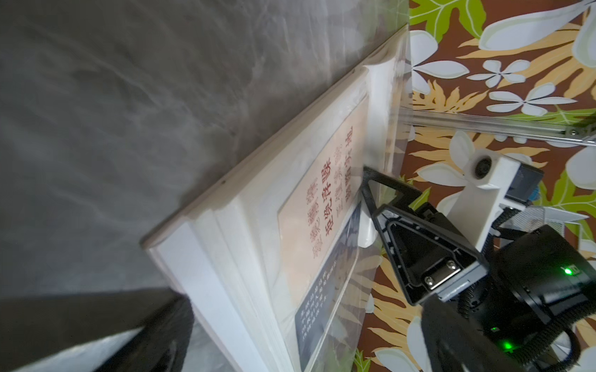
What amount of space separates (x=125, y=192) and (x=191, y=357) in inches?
3.17

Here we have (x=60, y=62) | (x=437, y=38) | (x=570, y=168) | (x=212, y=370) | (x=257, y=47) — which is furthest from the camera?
(x=570, y=168)

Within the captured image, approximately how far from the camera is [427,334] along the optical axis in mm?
91

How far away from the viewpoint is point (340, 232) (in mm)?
244

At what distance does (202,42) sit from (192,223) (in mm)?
60

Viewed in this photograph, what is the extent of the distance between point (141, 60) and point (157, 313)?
79mm

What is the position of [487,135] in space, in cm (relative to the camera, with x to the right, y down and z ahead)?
(52.4, -13.1, 63.8)

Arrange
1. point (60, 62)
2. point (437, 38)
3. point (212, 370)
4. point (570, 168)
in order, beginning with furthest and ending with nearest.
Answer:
1. point (570, 168)
2. point (437, 38)
3. point (212, 370)
4. point (60, 62)

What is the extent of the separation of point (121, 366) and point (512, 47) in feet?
1.91

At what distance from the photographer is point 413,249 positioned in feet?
0.68

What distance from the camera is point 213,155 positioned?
0.09m

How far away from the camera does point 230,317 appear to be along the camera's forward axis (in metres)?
0.12

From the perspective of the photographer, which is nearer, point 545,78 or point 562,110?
point 545,78

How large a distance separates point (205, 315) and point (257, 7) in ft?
0.42

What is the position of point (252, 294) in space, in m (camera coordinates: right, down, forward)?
(-0.025, 0.055, 0.132)

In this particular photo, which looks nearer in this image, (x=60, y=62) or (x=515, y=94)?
(x=60, y=62)

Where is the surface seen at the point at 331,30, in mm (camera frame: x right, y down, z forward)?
(22, -95, 150)

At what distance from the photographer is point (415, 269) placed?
20.4cm

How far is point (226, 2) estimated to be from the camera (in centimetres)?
8.3

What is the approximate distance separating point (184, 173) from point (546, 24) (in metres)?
0.52

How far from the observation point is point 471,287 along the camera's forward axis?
23.1cm

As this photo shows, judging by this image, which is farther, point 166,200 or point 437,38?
point 437,38

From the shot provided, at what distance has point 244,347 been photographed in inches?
5.59
